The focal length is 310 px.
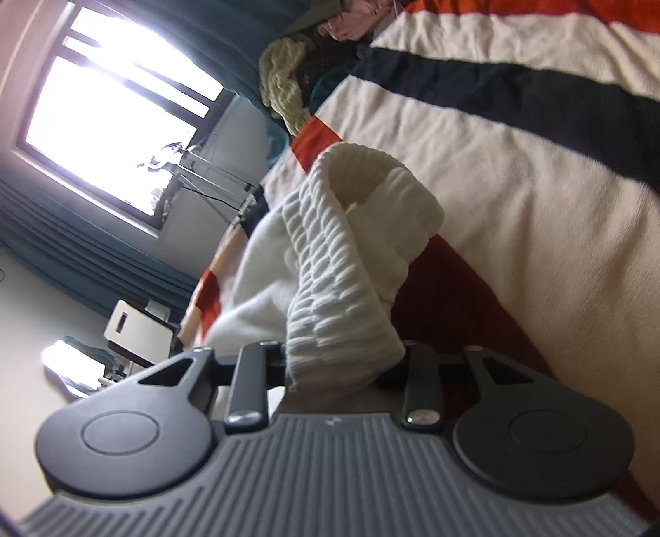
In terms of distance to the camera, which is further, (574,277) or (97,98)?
(97,98)

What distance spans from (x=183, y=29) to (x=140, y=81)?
0.497 meters

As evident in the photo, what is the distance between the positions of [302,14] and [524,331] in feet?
5.819

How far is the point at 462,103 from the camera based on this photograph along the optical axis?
279 mm

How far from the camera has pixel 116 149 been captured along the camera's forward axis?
154.8 cm

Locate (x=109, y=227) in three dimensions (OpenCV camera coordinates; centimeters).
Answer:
(-152.8, -21.7, 165.0)

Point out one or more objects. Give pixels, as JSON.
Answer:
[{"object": "bright window", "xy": [116, 116]}, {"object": "garment", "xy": [256, 281]}, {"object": "drying rack", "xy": [198, 165]}]

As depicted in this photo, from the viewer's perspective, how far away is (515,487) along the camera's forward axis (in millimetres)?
34

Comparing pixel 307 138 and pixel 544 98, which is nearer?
pixel 544 98

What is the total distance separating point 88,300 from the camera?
1.734m

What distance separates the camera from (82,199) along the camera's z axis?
1504 mm

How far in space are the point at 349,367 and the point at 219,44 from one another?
1.739 metres

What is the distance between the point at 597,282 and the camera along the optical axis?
11.4 cm

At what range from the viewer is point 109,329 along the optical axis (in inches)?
45.73

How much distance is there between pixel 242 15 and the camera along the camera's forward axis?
3.899 ft

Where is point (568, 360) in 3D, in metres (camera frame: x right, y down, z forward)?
(0.114, 0.050, 0.114)

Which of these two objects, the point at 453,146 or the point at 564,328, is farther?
the point at 453,146

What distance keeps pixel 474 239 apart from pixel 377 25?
117.7 centimetres
